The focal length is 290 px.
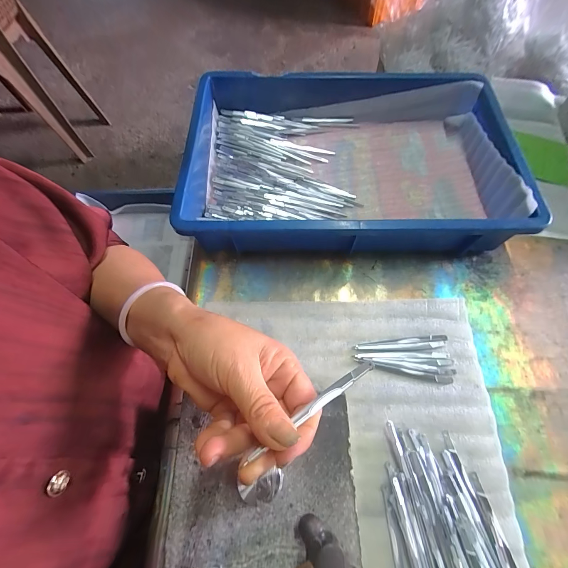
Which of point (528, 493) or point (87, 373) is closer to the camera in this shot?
point (87, 373)

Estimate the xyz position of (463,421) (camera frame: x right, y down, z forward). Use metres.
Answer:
(0.188, 0.143, 0.297)

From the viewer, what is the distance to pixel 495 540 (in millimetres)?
251

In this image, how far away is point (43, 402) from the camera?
0.19 meters

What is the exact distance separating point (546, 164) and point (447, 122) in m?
0.17

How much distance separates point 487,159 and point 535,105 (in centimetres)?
20.7

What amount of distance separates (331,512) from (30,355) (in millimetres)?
247

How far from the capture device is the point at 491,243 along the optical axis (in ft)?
1.18

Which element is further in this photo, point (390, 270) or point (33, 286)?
point (390, 270)

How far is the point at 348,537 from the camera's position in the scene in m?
0.22

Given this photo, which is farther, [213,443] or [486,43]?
[486,43]

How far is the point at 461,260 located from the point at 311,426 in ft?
1.08

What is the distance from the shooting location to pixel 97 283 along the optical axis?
0.28 metres

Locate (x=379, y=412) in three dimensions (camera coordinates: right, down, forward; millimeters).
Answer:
(102, 137, 305)

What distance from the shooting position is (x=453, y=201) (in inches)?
16.77

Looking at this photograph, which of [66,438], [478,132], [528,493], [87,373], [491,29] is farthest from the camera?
[491,29]

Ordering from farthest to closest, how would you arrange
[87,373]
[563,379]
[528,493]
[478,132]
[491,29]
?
[491,29] → [478,132] → [563,379] → [528,493] → [87,373]

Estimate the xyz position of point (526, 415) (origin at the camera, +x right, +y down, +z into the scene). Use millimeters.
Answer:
(259, 141, 302)

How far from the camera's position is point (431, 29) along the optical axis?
2.641 ft

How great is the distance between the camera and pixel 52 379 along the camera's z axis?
202 millimetres

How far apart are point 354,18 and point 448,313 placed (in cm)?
192.0

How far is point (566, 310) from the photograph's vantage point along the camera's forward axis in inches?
13.91

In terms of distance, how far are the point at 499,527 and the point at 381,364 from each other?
0.565 feet
